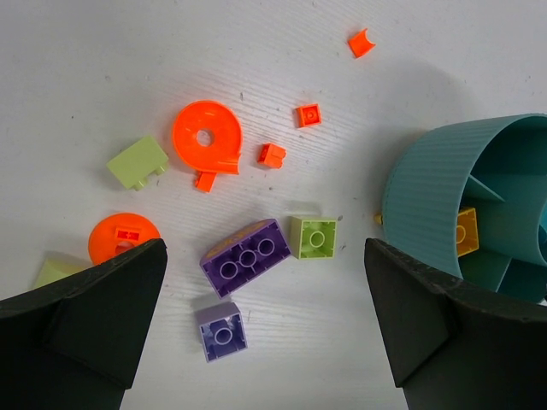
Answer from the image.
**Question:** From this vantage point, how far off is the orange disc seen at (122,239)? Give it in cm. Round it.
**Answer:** 22 cm

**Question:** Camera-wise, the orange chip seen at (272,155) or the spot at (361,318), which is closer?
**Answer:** The orange chip seen at (272,155)

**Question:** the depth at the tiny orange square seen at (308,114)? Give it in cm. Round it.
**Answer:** 26 cm

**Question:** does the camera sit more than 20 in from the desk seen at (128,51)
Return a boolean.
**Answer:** False

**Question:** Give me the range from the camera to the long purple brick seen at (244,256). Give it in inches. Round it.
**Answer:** 10 in

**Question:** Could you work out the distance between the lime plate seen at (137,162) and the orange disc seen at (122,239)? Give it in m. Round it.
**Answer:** 0.05 m

